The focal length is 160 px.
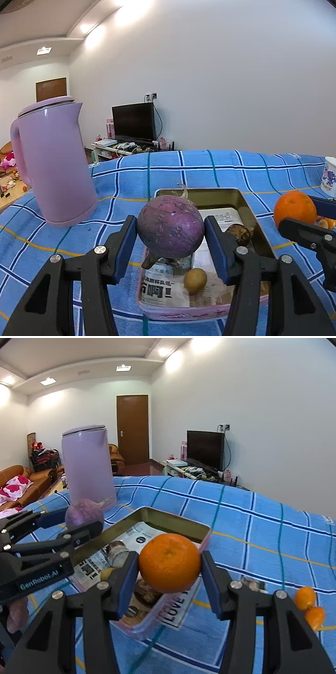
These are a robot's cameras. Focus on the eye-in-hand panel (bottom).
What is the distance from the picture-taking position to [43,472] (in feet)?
8.767

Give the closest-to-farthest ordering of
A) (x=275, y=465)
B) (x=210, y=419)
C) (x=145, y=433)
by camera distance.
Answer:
(x=275, y=465)
(x=210, y=419)
(x=145, y=433)

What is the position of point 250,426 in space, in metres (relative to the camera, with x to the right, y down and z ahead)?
(0.825, -0.816, 1.295)

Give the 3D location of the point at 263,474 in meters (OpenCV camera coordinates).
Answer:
(0.905, -0.315, 1.301)

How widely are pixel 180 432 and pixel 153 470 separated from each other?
55.68 inches

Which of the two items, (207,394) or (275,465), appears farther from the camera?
(207,394)

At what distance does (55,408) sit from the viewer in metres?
2.742

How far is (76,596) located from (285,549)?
1.161 feet

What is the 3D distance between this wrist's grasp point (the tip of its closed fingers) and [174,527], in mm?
176

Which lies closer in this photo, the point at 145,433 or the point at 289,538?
the point at 289,538

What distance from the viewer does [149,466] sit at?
4.193 metres

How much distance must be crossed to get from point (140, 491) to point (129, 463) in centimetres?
425.7

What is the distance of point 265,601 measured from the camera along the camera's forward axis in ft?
0.196

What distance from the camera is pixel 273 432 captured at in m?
1.073

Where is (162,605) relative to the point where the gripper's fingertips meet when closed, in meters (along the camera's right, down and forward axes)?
(-0.007, 0.059, 0.015)

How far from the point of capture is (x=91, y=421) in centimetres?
341.5

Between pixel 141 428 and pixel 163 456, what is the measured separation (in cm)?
130.6

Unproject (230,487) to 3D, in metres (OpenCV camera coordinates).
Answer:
(0.155, -0.048, 0.375)

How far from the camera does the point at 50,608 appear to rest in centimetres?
4.8

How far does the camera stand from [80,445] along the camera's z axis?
1.022 ft

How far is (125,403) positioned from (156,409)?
37.57 inches

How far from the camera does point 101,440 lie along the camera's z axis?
0.333m

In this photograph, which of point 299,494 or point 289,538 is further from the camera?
point 299,494

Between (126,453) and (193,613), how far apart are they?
453.4 centimetres

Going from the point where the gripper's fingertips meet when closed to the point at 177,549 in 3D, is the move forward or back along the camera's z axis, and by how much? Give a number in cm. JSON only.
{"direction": "back", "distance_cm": 2.3}

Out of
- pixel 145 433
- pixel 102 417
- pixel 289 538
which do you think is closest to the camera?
pixel 289 538

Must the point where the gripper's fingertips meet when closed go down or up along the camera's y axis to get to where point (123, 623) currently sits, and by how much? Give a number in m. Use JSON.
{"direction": "down", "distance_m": 0.066}
